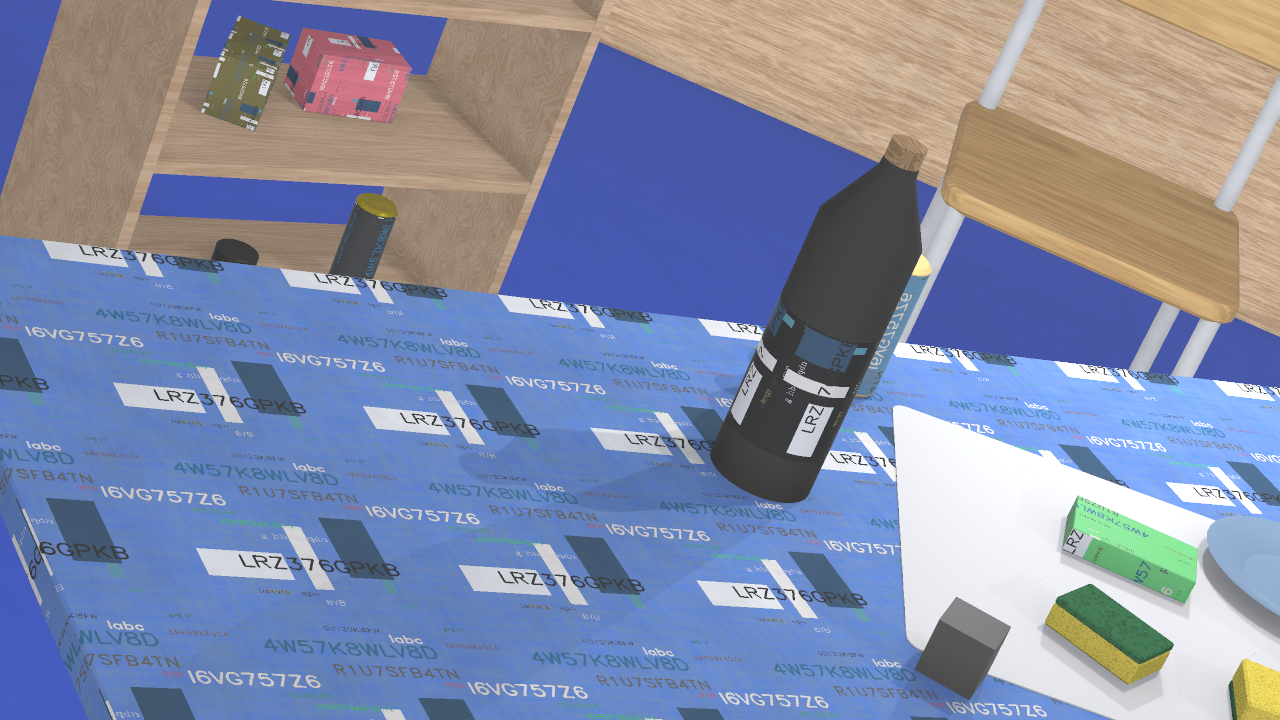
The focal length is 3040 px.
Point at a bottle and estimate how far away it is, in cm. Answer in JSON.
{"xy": [824, 330], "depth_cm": 238.4}
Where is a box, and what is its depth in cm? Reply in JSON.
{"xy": [1131, 549], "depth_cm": 256.5}
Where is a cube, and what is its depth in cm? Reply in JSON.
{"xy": [962, 648], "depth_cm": 227.9}
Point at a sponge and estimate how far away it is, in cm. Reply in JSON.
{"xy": [1109, 633], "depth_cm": 240.8}
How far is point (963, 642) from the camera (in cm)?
227.7
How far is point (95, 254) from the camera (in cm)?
238.9
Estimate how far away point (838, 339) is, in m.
2.386
